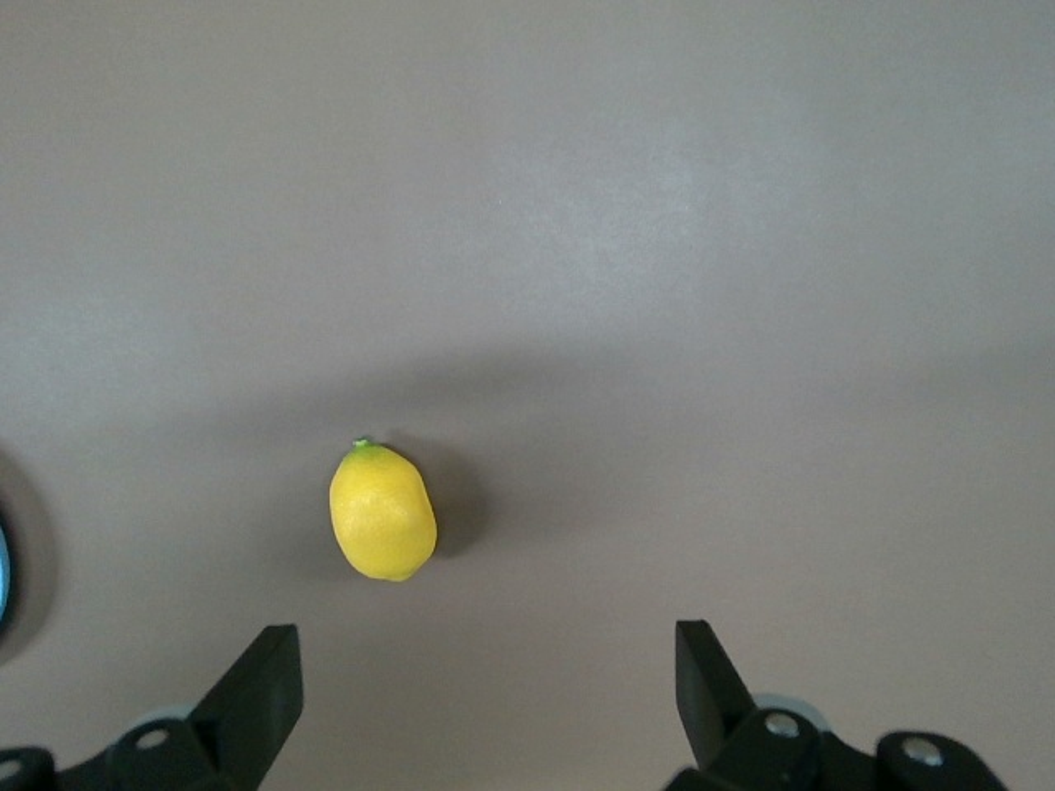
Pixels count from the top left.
Input: From this vantage point, how far off is the lemon @ <384, 513>? (Unit: centimetres) Round it. Don't use digits.
Output: thirty-eight centimetres
Input: Please work out how wide the lemon @ <384, 513> is. (Unit: centimetres) Round it. Don't use digits.
Output: six centimetres
Input: Sanity check: how long is the lemon @ <384, 513> really? (Unit: centimetres) Round it. Don't use digits.
Output: ten centimetres
